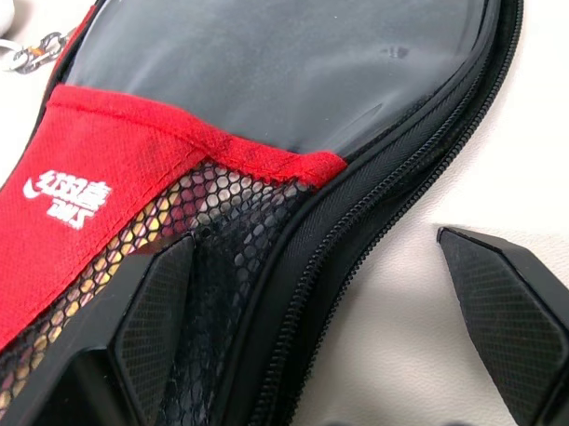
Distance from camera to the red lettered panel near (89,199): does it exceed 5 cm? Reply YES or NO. YES
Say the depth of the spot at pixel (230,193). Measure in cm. About 10.2 cm
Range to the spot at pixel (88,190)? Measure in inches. About 4.4 in
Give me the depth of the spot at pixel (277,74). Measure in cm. About 12.3 cm
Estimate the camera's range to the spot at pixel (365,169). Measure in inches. About 3.8 in
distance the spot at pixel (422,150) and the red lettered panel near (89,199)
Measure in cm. About 9.7 cm
